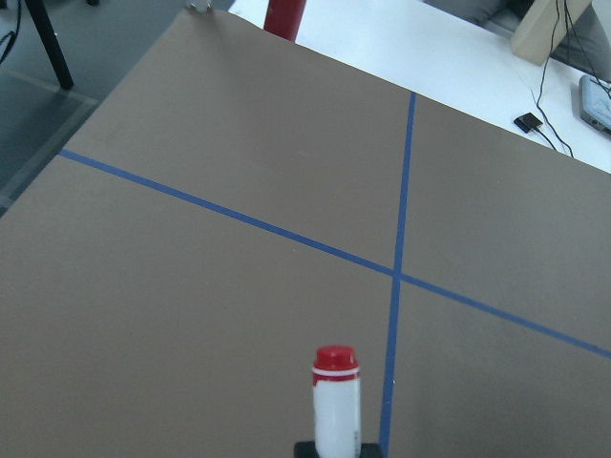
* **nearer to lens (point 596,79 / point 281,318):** point 281,318
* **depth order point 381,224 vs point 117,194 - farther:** point 381,224
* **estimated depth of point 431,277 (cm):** 53.5
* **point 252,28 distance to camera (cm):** 74.0
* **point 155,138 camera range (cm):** 53.8
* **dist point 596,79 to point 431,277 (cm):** 106.0
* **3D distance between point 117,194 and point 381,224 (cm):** 31.2
